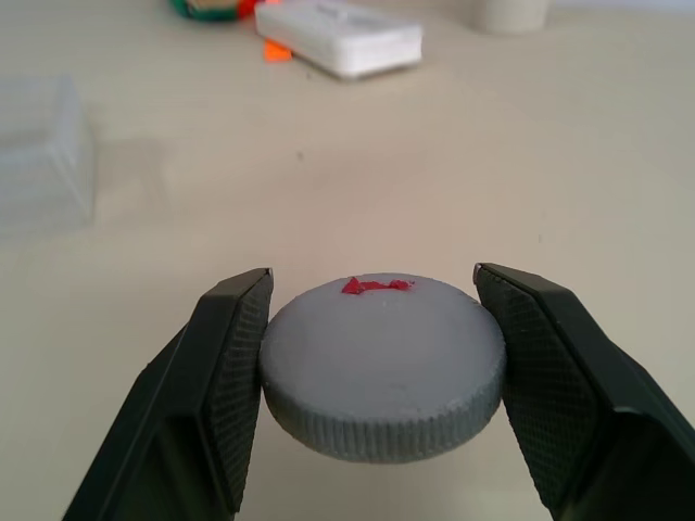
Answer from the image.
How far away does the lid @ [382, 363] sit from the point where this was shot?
7.4 centimetres
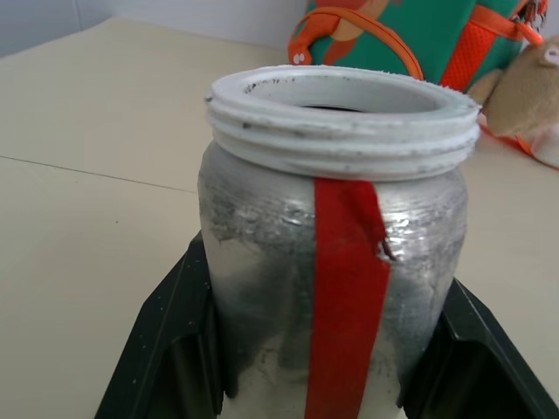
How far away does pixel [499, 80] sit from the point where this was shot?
30.0 centimetres
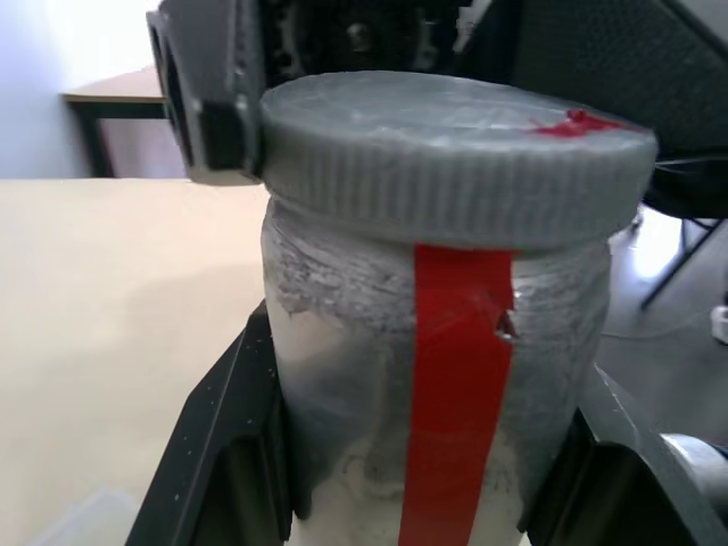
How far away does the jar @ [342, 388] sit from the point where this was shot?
5.6 centimetres
